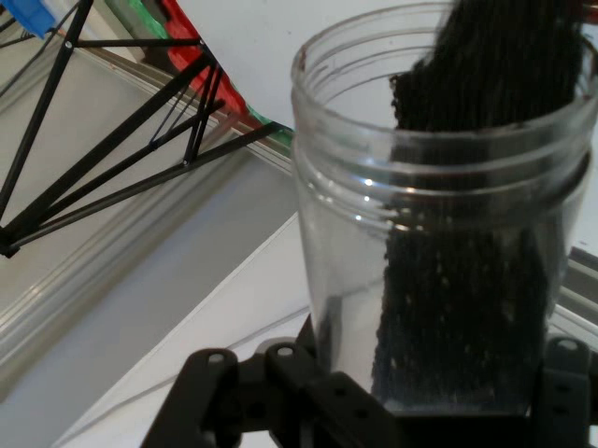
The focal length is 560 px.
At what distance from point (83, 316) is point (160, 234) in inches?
8.38

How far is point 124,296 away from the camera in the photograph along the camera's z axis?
1.069m

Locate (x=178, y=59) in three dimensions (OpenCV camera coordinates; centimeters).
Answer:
(-25.0, -34.5, 118.4)

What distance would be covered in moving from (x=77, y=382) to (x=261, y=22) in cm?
71.9

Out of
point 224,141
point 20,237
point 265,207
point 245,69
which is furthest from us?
point 224,141

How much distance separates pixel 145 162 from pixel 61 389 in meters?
0.533

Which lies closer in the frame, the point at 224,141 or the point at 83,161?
the point at 83,161

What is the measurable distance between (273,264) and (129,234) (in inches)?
14.21

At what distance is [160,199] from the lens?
1.114 meters

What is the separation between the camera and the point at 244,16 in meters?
0.579

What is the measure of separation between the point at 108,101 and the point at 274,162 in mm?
944

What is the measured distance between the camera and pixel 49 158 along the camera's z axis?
1721 mm

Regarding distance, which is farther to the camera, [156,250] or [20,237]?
[156,250]

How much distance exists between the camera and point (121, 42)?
869 mm

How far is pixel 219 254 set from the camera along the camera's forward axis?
3.245ft

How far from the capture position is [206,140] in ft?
3.723

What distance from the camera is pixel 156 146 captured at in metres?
1.029

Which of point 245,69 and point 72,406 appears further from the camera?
point 72,406

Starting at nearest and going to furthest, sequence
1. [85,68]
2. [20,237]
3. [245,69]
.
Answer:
[245,69], [20,237], [85,68]

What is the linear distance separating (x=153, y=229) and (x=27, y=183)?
78.1 cm

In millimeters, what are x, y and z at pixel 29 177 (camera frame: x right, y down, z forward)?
(-805, -140, 1705)

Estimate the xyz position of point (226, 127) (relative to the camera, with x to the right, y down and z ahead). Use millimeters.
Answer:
(-146, -196, 1137)

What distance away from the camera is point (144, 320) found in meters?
0.987
